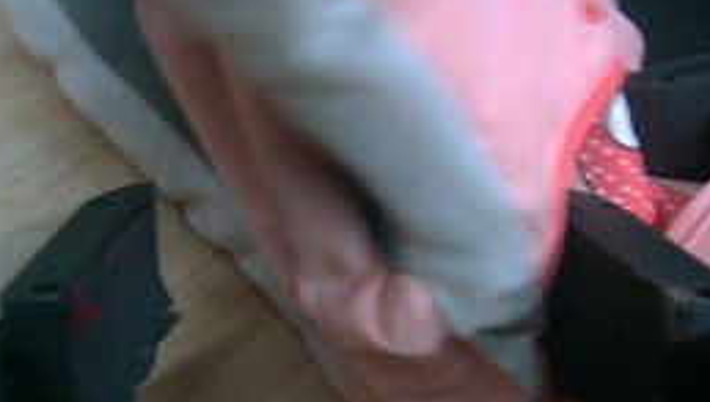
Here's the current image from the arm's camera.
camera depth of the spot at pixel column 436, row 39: 72mm
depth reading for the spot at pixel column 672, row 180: 123mm
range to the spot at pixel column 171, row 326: 118mm
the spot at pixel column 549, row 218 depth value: 83mm
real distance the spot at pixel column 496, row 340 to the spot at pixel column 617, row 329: 16mm
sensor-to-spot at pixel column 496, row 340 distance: 85mm
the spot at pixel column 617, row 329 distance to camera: 76mm
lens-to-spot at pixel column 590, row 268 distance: 80mm
